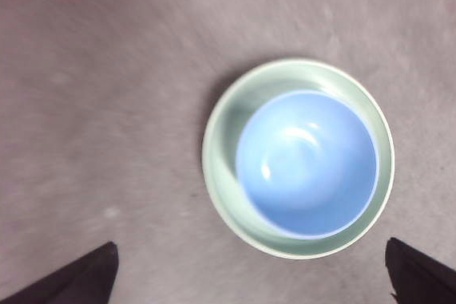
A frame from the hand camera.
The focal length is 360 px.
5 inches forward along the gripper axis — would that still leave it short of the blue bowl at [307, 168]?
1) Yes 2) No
1
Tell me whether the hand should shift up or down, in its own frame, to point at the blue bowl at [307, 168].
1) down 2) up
1
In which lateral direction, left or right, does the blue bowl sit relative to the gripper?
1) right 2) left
1
